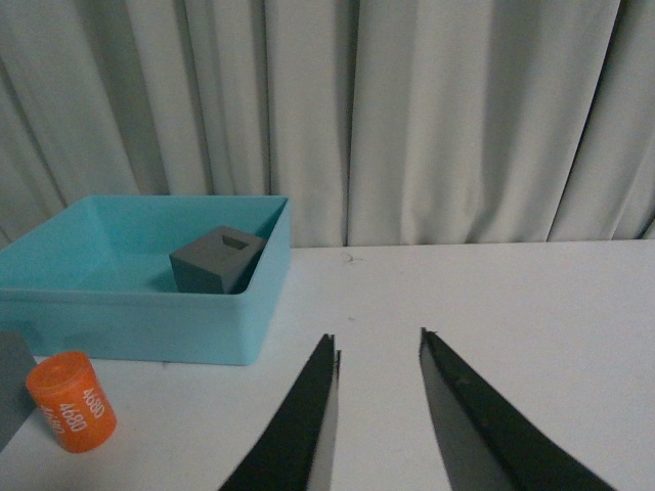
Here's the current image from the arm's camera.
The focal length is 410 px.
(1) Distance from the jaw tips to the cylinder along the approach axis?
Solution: roughly 14.8 centimeters
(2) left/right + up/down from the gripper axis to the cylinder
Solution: 22.0 centimeters to the left, 18.4 centimeters down
